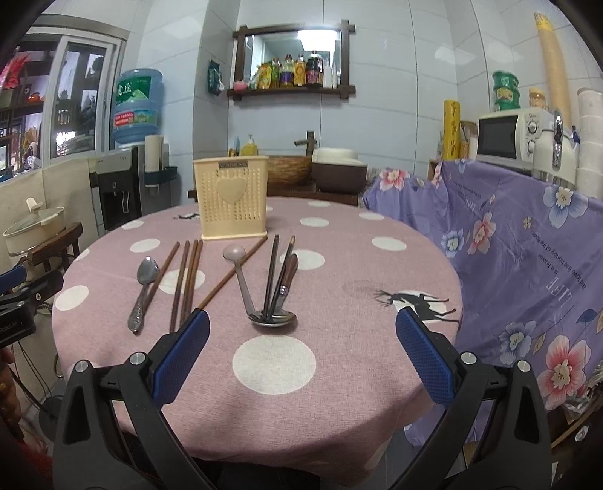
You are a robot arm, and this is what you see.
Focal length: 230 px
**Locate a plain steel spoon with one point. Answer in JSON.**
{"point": [145, 282]}

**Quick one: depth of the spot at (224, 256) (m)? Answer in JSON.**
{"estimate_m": 0.35}

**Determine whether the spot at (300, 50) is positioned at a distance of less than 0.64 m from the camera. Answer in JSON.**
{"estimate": false}

